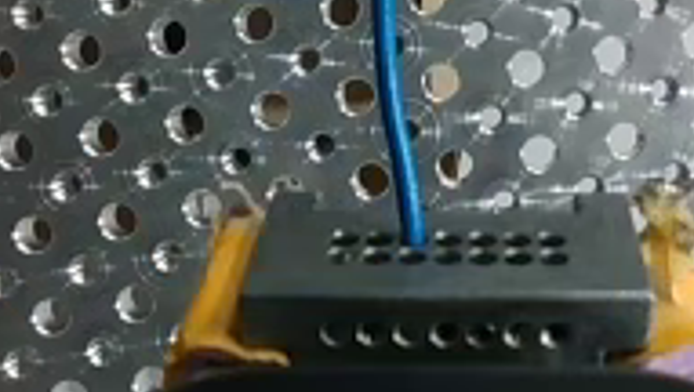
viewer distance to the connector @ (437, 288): 11.0 centimetres
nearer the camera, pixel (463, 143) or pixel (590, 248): pixel (590, 248)
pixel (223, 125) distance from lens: 27.1 centimetres
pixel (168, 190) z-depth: 27.5 centimetres
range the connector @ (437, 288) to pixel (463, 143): 16.0 centimetres
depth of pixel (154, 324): 28.0 centimetres
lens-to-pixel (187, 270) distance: 27.7 centimetres
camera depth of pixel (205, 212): 27.7 centimetres
